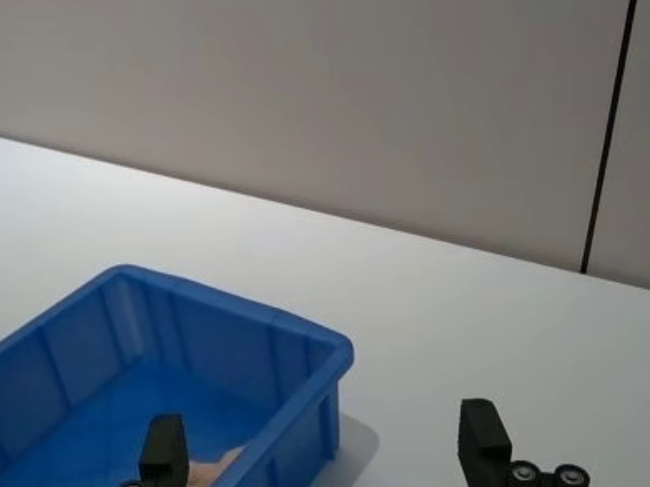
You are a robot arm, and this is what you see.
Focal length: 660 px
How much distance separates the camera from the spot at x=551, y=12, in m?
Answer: 0.439m
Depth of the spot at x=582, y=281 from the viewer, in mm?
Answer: 494mm
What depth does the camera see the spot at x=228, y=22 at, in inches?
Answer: 22.5in
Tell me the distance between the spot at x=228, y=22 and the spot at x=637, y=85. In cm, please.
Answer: 33.1cm
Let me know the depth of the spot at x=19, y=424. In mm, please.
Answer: 365mm
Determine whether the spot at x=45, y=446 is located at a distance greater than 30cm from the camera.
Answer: yes
